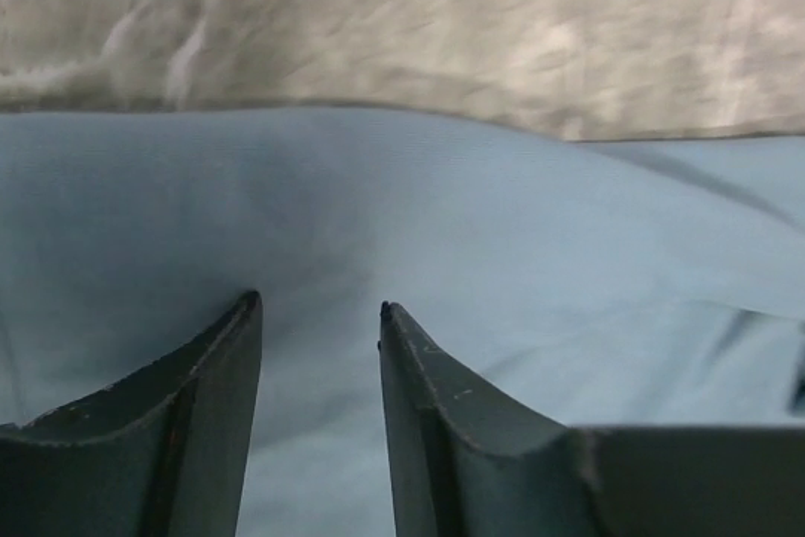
In gripper-forward terms, how far away is the cloth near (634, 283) from the tips?
A: 29.6 centimetres
B: 6.5 centimetres
C: 13.8 centimetres
B
what sideways move puts the gripper in line with the cloth?
A: 13.0 centimetres to the right
B: 13.0 centimetres to the left
A
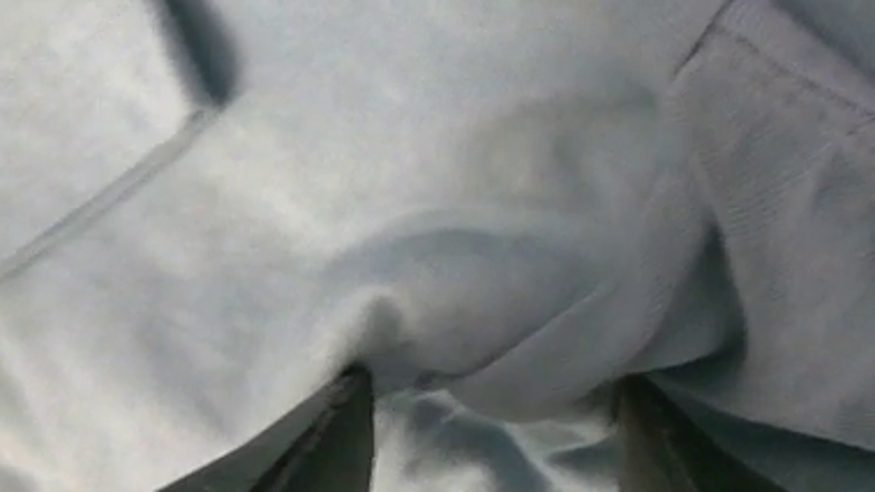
what sideways move puts the gripper in line with the cloth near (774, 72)?
A: 3.3 centimetres to the left
B: 3.3 centimetres to the right
B
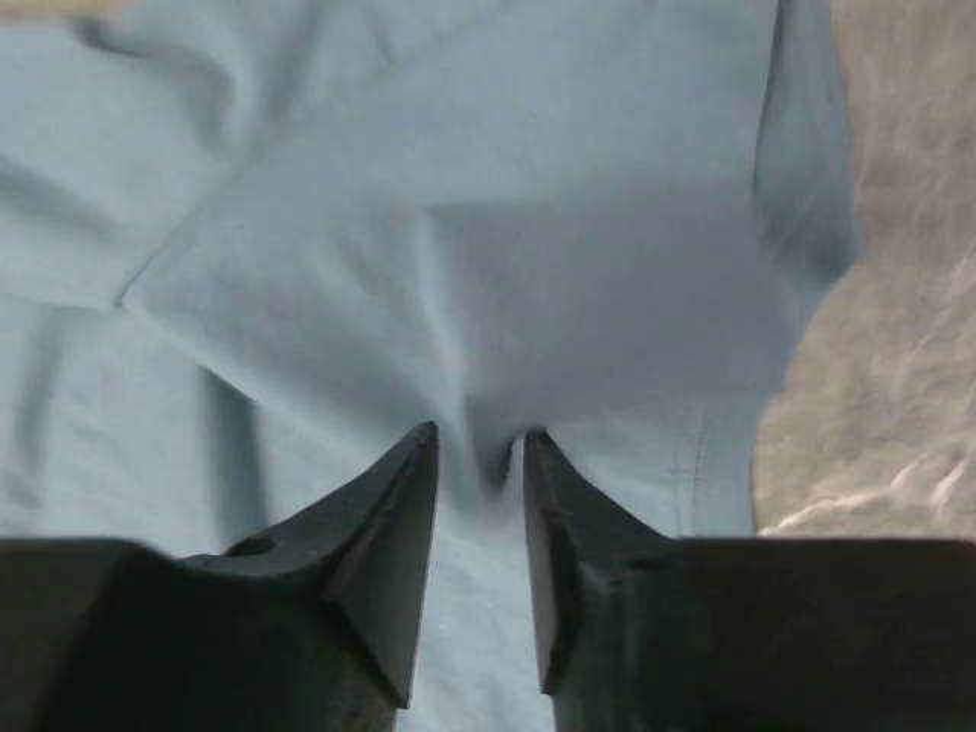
what sideways move puts the gripper in line with the cloth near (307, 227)?
A: 6.3 centimetres to the left
B: 6.3 centimetres to the right
A
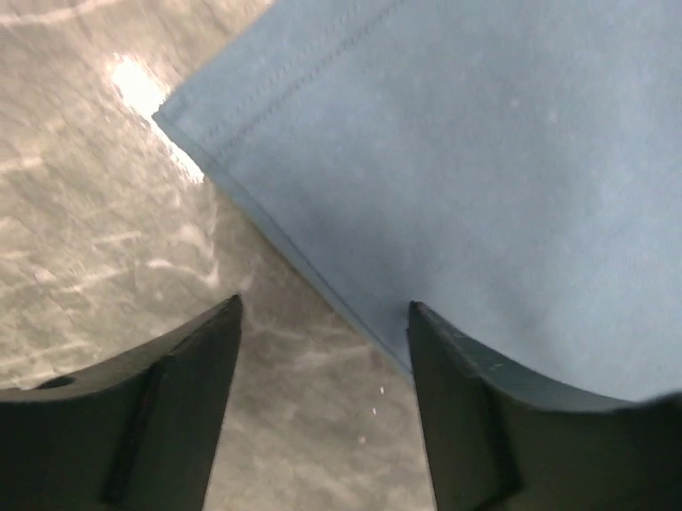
what sideways move puts the gripper in line with the cloth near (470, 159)?
A: 5.0 centimetres to the left
B: 5.0 centimetres to the right
B
